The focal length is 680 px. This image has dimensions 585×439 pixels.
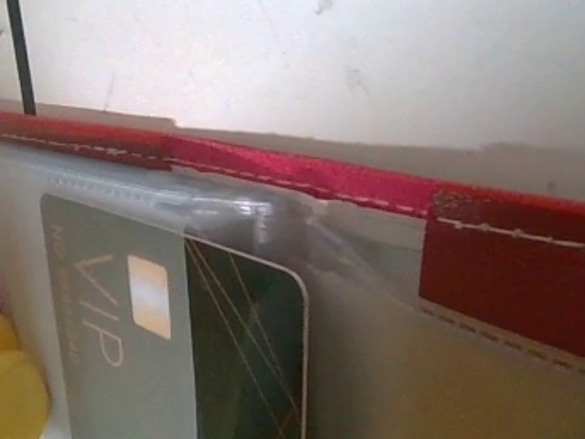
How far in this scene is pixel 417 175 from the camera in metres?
0.075

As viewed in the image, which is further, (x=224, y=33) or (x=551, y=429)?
(x=224, y=33)

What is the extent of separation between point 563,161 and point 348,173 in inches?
0.90

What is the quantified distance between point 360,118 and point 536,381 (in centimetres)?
3.4

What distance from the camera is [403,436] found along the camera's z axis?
77mm

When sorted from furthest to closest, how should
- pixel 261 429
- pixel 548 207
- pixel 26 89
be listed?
pixel 26 89 > pixel 261 429 > pixel 548 207

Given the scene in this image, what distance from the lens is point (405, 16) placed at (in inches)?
2.81

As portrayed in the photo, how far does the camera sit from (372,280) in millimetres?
75

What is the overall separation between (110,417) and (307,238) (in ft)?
0.177

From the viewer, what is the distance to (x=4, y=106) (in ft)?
0.406

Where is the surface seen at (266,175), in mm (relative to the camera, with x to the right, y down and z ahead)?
(-3, -5, 85)

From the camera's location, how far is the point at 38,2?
10.9cm

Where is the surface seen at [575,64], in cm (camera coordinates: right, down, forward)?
(2.5, -1.4, 6.3)

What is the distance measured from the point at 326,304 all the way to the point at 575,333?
0.090ft

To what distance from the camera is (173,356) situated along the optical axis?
93mm

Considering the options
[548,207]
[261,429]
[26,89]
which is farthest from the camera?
[26,89]

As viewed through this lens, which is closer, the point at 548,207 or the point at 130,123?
the point at 548,207

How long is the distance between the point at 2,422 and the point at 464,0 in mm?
96

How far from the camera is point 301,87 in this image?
8.2 centimetres

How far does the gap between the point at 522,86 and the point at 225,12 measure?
0.039 meters

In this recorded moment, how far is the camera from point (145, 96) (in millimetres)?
99

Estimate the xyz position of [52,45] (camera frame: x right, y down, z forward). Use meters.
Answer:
(-0.039, -0.028, 0.110)

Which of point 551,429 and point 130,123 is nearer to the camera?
point 551,429
